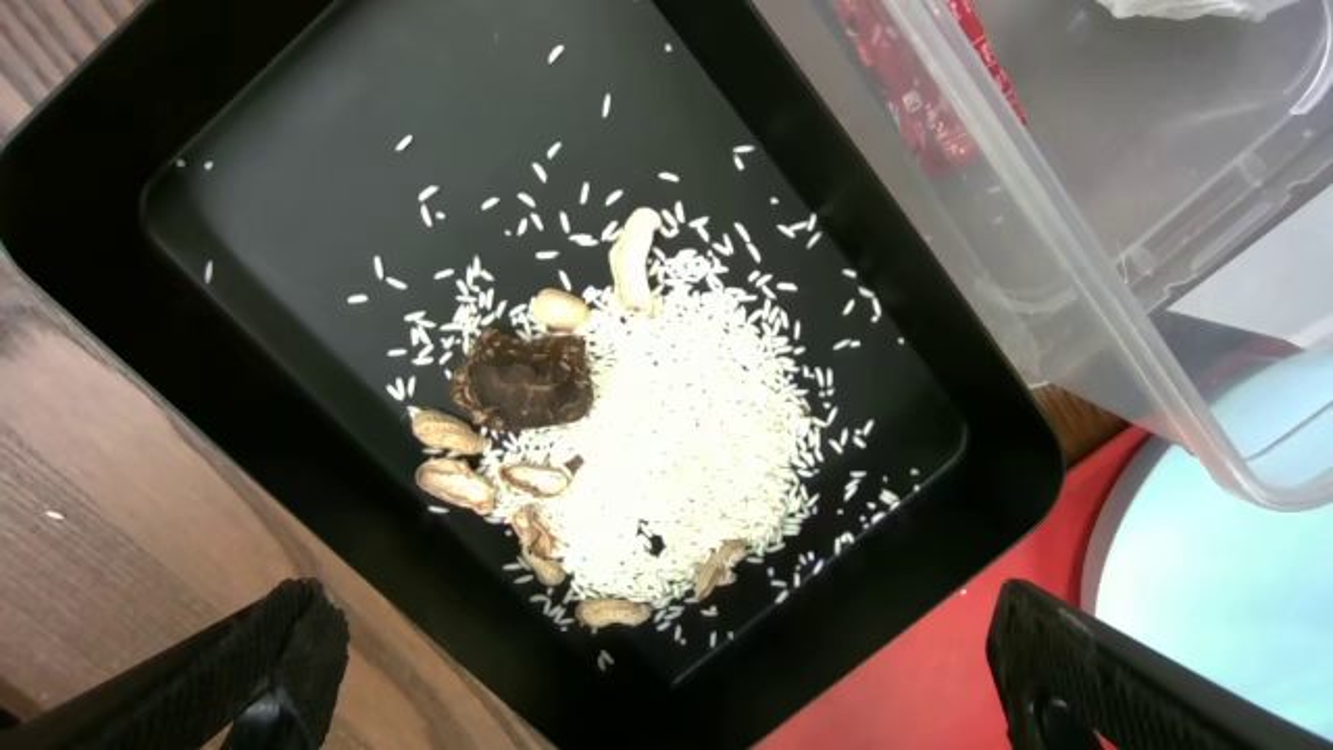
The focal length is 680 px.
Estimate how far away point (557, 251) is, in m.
0.217
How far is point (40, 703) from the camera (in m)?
0.244
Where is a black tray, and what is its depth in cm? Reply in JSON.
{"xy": [253, 344], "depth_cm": 21.5}
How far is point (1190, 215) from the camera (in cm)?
23.1
